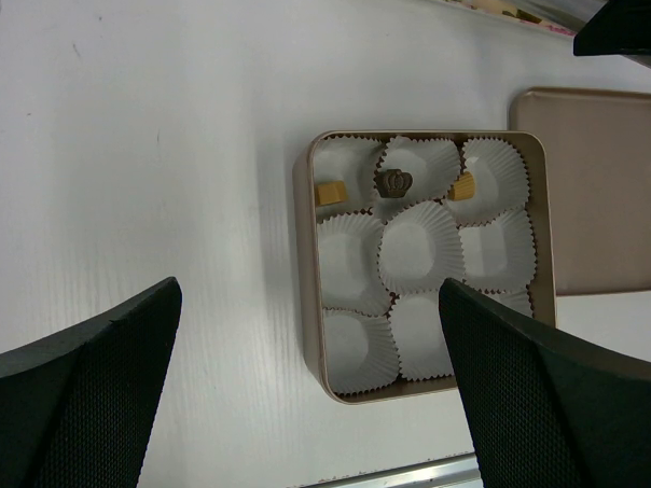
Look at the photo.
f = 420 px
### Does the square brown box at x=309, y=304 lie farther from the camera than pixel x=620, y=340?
No

